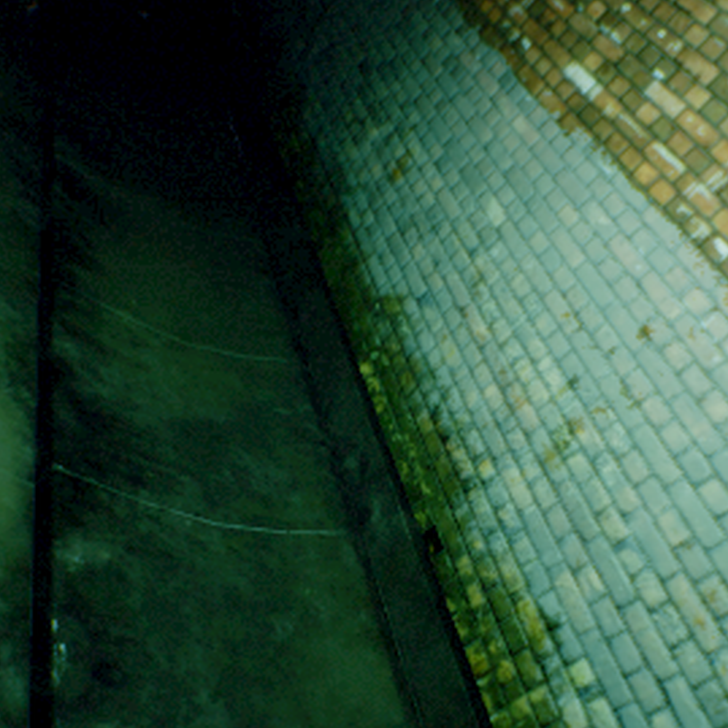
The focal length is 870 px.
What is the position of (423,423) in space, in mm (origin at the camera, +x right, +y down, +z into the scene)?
(298, 310, 4205)

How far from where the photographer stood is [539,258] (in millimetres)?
4227

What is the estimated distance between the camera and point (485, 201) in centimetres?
473

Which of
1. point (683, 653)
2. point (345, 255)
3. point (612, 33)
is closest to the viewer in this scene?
point (683, 653)

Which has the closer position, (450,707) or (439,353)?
(450,707)

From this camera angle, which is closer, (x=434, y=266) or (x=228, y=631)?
(x=228, y=631)

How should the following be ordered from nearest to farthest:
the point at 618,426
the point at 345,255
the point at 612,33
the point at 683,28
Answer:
the point at 618,426 < the point at 683,28 < the point at 612,33 < the point at 345,255

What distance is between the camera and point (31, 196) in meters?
4.83

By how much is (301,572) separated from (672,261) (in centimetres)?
203

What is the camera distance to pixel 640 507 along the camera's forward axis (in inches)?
125

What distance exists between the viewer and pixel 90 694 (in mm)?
2580

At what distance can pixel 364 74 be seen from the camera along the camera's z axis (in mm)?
6388

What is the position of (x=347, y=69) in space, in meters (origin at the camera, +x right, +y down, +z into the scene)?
(-0.10, -2.08, 6.60)

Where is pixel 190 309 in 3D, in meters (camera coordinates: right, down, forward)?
(-0.93, -0.26, 4.84)

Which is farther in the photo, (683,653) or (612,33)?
(612,33)

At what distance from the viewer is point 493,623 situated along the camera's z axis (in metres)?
3.35

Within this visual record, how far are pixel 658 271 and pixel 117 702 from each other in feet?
8.82

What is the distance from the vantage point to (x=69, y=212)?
474cm

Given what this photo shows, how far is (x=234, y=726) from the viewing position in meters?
2.86

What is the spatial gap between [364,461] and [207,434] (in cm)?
76

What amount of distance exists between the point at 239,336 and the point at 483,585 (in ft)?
6.82

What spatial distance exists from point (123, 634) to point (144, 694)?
22 cm

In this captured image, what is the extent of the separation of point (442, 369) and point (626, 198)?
115cm
